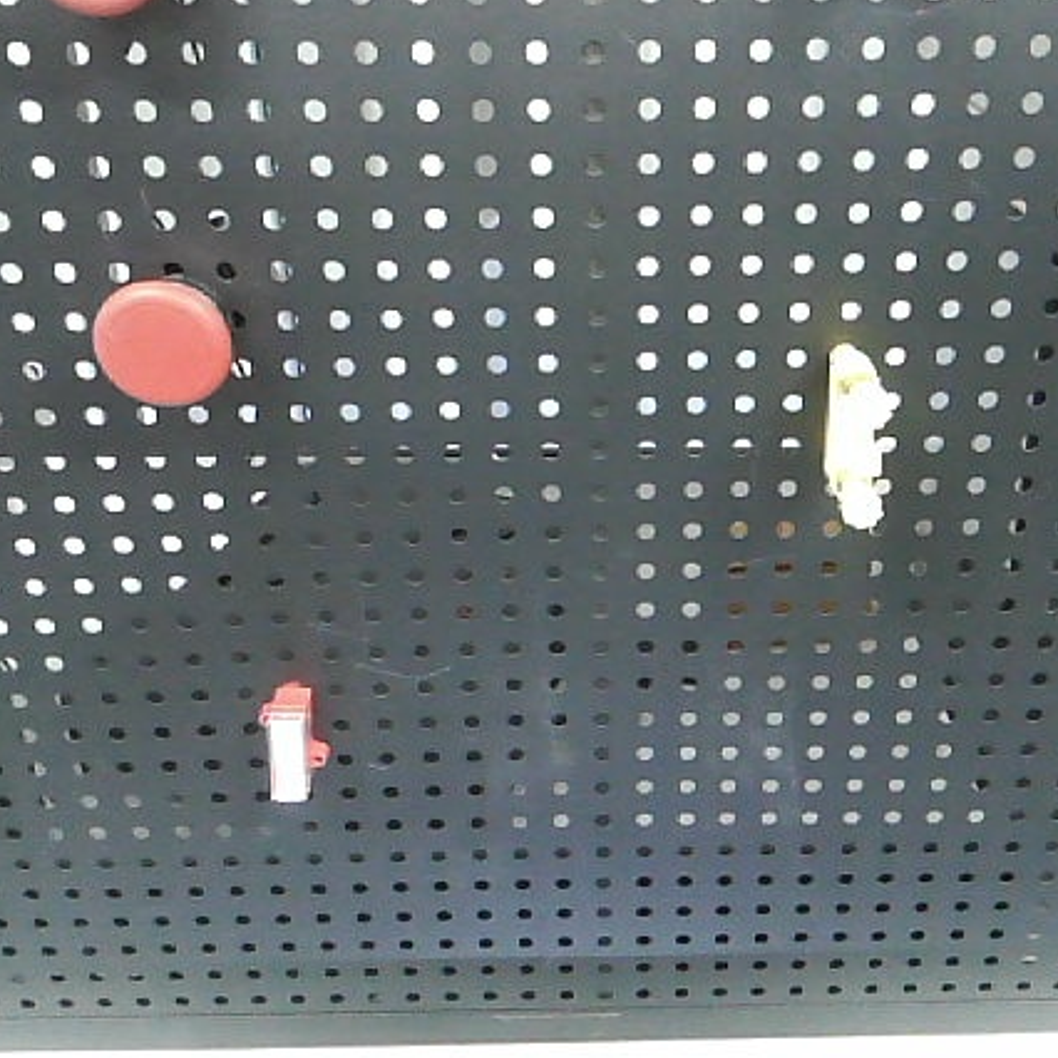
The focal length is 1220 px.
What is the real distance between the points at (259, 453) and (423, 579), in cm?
7.0
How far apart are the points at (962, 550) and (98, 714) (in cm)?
31.3
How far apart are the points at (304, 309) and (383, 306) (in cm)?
2.4
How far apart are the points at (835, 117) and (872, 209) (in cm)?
3.0
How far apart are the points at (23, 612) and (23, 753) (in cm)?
6.3
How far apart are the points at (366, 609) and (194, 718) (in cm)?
8.1
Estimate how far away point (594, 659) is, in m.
0.44
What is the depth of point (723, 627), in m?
0.43
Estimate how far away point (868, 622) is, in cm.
43.1
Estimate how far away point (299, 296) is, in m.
0.37
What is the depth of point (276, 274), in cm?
36.7
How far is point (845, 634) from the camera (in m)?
0.43
